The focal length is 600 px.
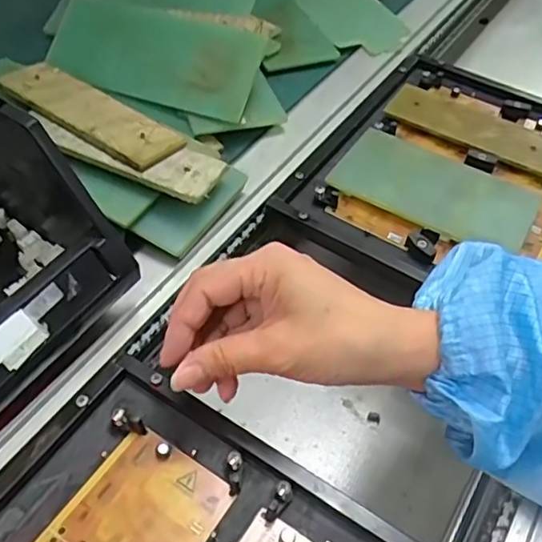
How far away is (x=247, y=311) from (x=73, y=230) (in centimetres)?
13.5

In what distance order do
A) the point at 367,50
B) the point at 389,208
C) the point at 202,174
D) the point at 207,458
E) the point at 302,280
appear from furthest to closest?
the point at 367,50 > the point at 389,208 > the point at 202,174 > the point at 207,458 > the point at 302,280

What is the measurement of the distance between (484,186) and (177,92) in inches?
10.11

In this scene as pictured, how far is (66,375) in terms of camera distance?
363mm

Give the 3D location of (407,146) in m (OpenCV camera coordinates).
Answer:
(0.114, -0.104, 0.502)

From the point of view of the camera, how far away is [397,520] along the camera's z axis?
42.9cm

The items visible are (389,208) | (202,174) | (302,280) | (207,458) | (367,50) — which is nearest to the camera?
(302,280)

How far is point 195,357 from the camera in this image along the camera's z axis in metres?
0.307

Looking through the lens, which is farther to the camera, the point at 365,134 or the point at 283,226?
the point at 365,134

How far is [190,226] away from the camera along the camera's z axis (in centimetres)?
41.1

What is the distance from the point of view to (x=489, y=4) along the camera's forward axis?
0.817m

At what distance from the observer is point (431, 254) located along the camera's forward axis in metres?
0.430

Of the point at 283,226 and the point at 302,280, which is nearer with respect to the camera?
the point at 302,280

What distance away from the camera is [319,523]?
318 mm

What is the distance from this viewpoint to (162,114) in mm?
495

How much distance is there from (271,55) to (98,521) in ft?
1.421

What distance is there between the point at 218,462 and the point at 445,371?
13.6cm

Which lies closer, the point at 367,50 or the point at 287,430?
the point at 287,430

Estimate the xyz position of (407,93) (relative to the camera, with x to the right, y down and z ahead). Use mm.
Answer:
(123, -160, 542)

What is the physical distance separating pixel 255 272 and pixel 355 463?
22.0 cm

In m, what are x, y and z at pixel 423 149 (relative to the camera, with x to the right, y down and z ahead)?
(0.128, -0.102, 0.504)

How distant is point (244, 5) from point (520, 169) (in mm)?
292

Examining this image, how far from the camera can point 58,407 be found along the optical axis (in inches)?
13.72
